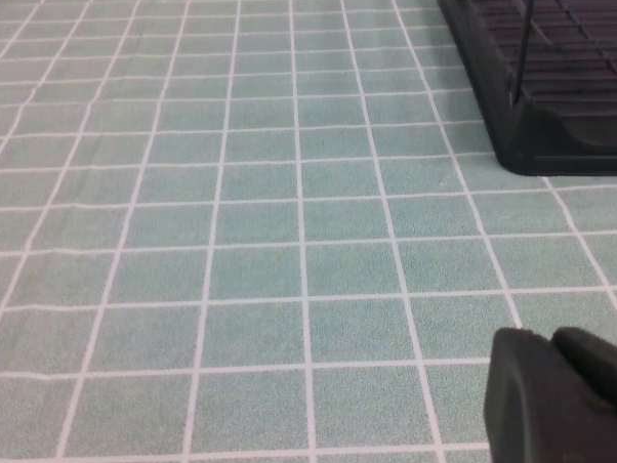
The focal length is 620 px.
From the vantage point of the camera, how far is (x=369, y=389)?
0.873ft

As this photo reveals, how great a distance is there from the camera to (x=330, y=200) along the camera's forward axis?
1.224ft

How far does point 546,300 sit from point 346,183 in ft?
0.46

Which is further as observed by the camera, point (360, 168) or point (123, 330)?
point (360, 168)

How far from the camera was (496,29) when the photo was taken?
46.1cm

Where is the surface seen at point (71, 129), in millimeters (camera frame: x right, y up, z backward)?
(-175, 75, -460)

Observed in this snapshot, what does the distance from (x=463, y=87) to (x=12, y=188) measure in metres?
0.33

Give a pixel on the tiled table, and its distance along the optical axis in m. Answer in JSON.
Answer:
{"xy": [237, 247], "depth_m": 0.344}

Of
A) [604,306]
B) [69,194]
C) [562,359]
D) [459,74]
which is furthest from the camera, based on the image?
[459,74]

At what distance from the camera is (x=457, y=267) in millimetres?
320

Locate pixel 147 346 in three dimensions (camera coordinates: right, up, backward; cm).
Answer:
(-7.6, -5.5, -29.3)

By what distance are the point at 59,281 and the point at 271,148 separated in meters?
0.16

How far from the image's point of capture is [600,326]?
0.28 metres

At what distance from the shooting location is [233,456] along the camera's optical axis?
246 mm

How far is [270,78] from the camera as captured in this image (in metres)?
0.51

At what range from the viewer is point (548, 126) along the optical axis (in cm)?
37.0

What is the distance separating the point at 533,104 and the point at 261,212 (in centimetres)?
17.1
